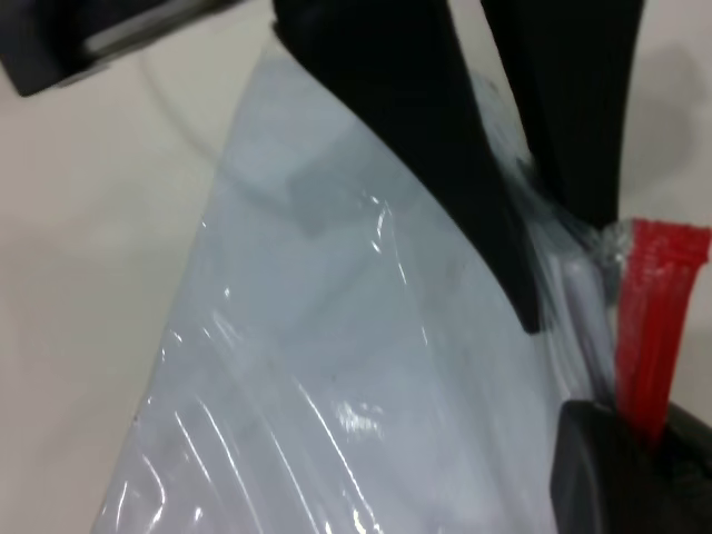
Can you tell how far the point at (397, 307) is from the camera?
24.6 centimeters
please estimate depth for the point at (21, 474)
27.9 centimeters
Along the viewing direction, how far away is the point at (428, 323)?
24.1 centimeters
Hey, which is nearer the camera, the point at (266, 365) or the point at (616, 418)?
the point at (616, 418)
Camera distance of the point at (365, 184)?
25.9 centimeters
